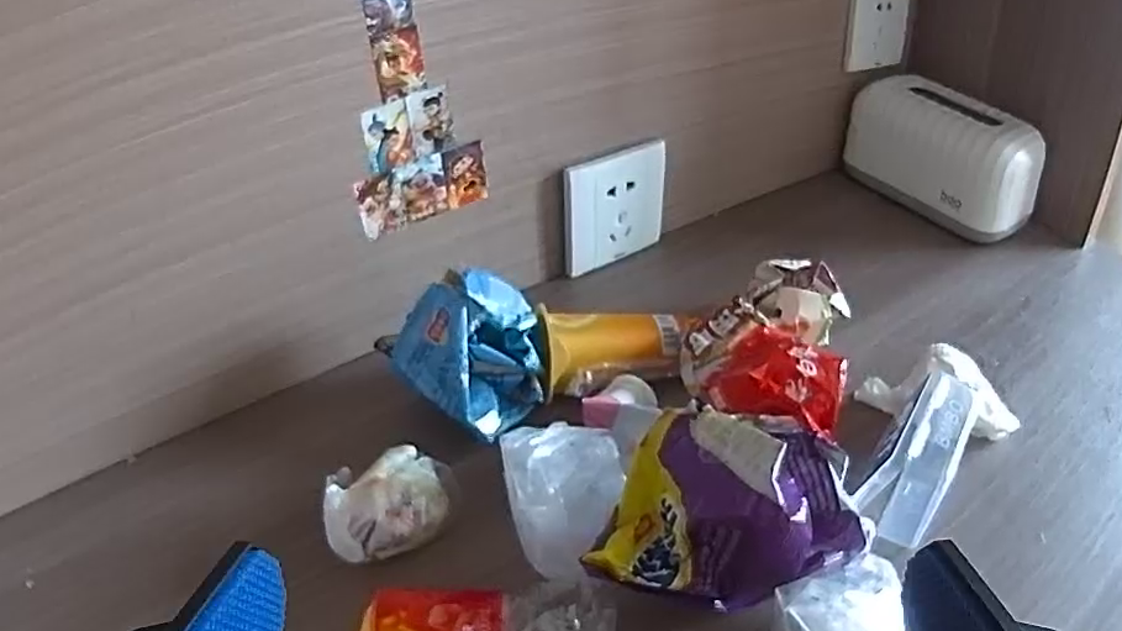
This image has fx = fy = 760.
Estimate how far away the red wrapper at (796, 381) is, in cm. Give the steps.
Physical size ~ 6.6 cm
Endpoints: (720, 361), (843, 394)
Apparent size = sqrt((843 - 720)**2 + (394 - 361)**2) = 127 px
Distance from the camera = focal length * physical size / apparent size = 760 * 6.6 / 127 = 39.5 cm
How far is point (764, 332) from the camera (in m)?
0.401
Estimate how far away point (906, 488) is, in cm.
34.3
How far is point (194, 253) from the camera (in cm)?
37.1
